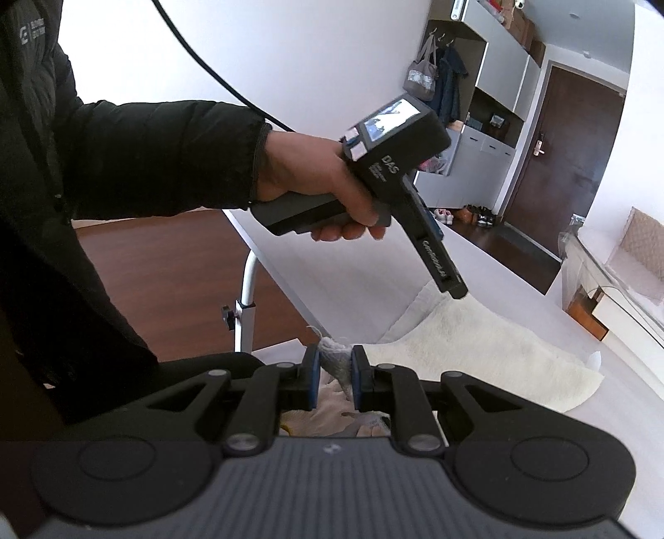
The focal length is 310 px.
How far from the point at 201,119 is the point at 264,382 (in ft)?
0.758

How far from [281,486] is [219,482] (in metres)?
0.011

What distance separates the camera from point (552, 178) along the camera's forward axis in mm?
2574

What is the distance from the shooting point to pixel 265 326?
3.665 ft

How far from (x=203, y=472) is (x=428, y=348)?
0.742 feet

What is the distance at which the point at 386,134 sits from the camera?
7.85 inches

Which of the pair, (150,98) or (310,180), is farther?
(150,98)

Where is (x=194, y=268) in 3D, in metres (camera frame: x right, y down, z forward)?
(-0.635, -0.064, 1.328)

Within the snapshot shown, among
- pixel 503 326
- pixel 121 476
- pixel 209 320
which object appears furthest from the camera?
pixel 209 320

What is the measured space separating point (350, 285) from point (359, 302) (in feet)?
0.091

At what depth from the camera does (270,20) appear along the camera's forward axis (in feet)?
4.114

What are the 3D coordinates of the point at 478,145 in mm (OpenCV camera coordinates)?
(1318, -1224, 2338)

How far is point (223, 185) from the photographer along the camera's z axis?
0.781 feet

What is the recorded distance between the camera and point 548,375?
0.804 feet

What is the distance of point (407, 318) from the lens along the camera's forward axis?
0.289m

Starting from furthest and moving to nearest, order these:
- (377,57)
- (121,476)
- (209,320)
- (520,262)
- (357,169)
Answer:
(520,262), (377,57), (209,320), (357,169), (121,476)

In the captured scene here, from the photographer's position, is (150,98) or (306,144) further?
(150,98)

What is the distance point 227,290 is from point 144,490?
1.286m

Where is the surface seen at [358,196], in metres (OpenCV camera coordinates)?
(0.021, -0.065, 0.229)

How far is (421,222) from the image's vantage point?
22.7 cm

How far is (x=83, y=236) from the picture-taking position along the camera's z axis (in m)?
1.308

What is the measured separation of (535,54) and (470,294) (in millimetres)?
3576

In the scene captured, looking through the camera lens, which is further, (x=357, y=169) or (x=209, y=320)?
(x=209, y=320)
